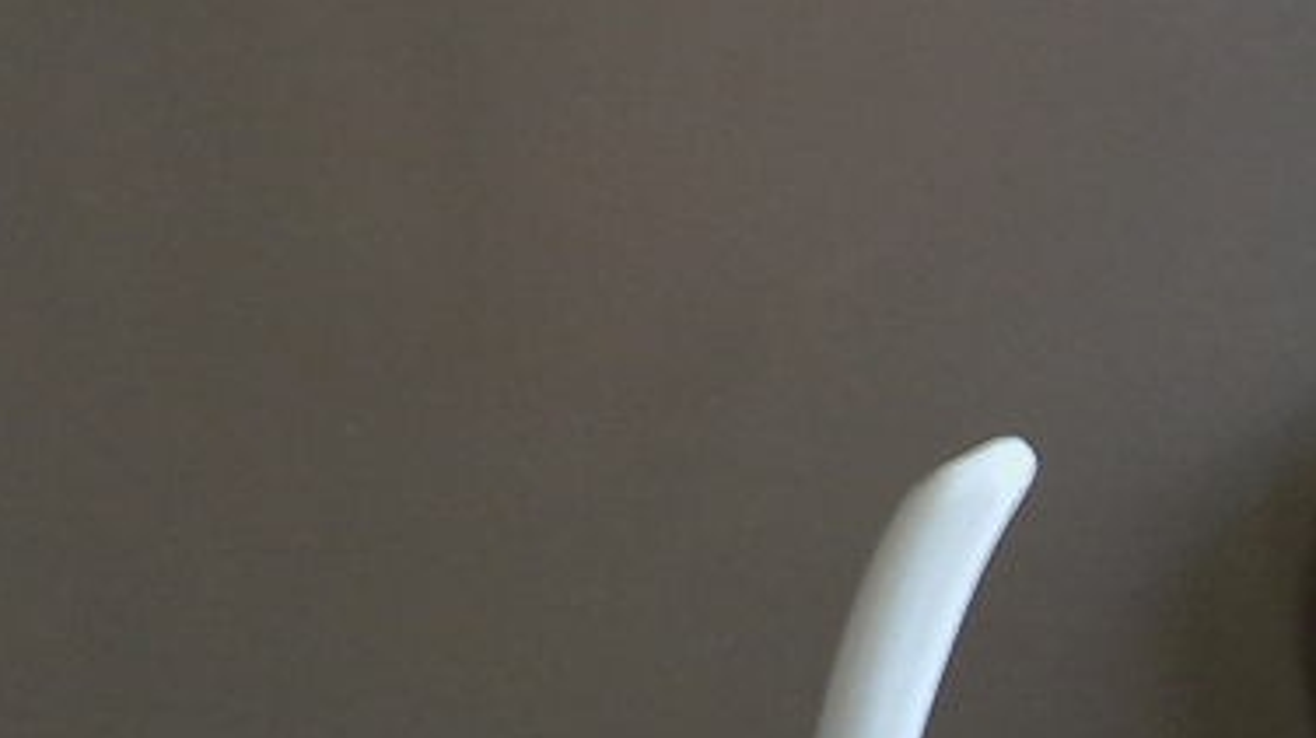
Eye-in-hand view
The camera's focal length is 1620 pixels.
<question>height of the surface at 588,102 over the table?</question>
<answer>0.0 inches</answer>
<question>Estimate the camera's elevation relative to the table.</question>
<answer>9.5 inches</answer>
